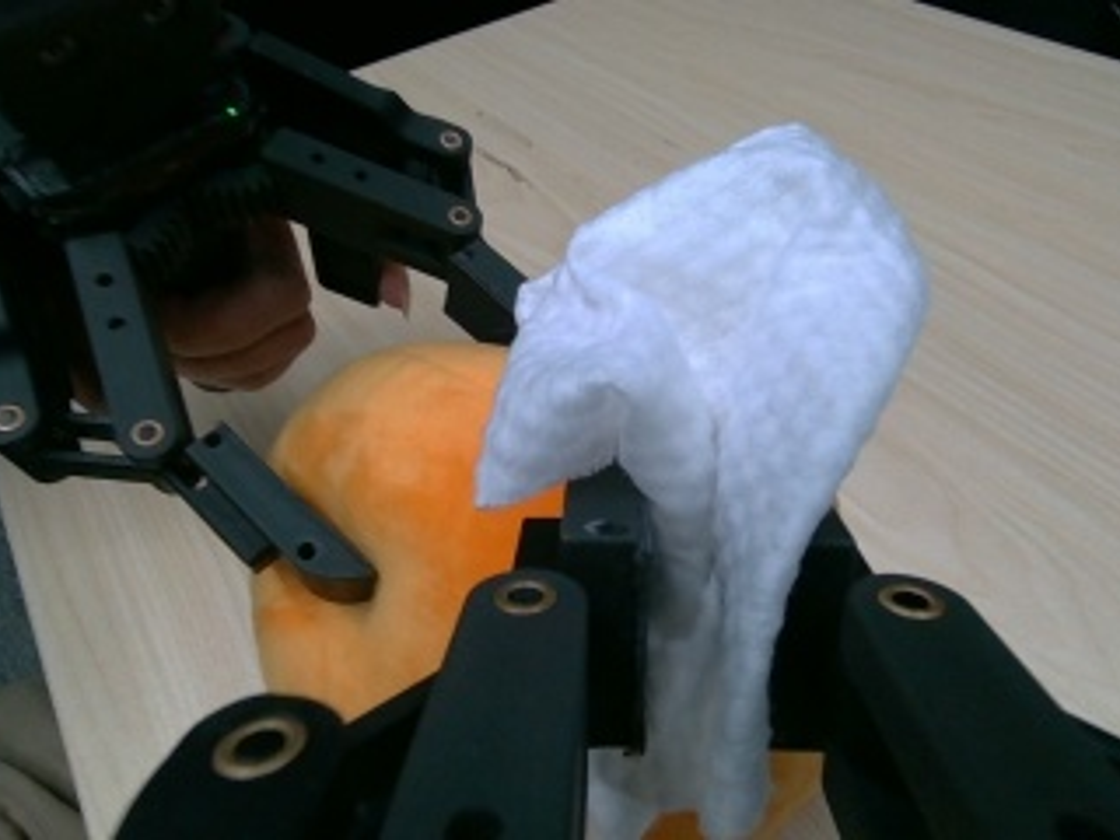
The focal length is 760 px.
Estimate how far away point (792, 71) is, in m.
0.46
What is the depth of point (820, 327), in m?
0.08
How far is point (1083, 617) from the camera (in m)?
0.22
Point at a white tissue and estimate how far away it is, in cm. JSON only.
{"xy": [719, 323], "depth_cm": 8.3}
